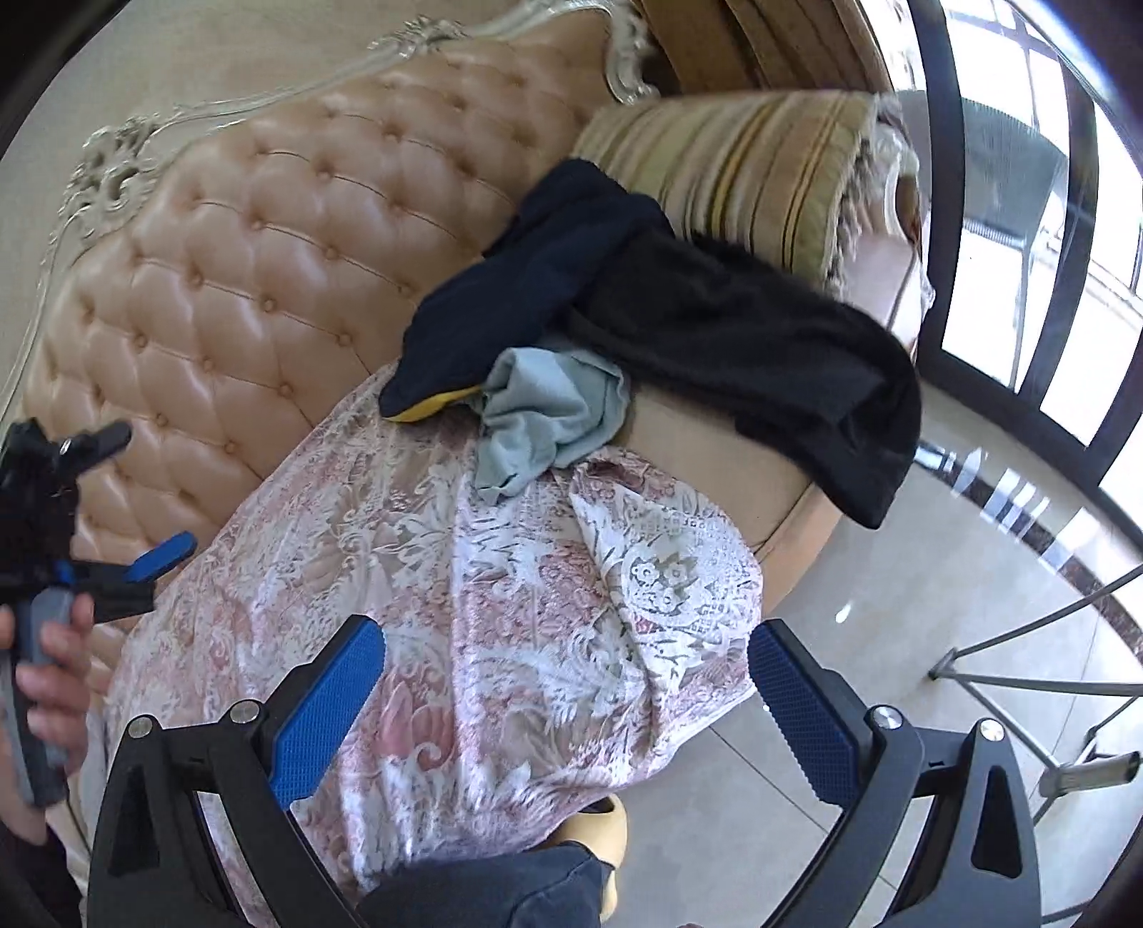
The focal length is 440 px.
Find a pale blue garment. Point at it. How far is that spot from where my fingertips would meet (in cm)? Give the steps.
Where the fingertips would meet: pixel (574, 606), depth: about 12.9 cm
Pale blue garment: pixel (549, 404), depth: about 35.3 cm
Ahead = object depth - fingertip depth = 35.3 - 12.9 = 22.4 cm
Right of the fingertips: about -1.8 cm
Down from the fingertips: about -10.4 cm
Straight-line distance = sqrt(ahead^2 + right^2 + down^2) = sqrt(22.4^2 + (-1.8)^2 + (-10.4)^2) = 24.8 cm
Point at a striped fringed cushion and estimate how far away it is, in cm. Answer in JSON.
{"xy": [764, 172], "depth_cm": 34.7}
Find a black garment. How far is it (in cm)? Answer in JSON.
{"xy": [704, 320], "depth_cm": 35.3}
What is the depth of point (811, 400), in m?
0.275
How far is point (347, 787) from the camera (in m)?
0.211
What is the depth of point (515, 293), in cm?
37.1
